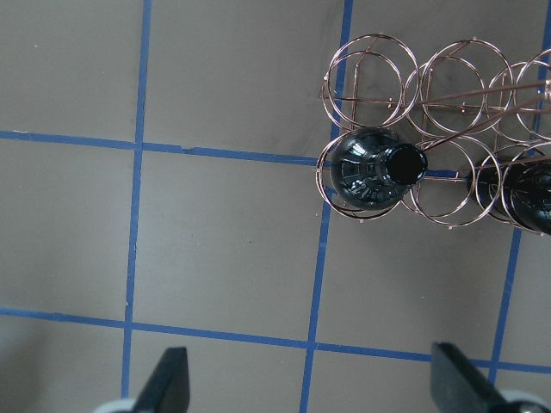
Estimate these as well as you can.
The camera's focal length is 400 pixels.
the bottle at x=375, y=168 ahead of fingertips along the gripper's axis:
4.5 inches
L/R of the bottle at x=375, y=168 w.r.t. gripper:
right
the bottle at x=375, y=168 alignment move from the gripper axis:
right 2.1 inches, up 2.9 inches
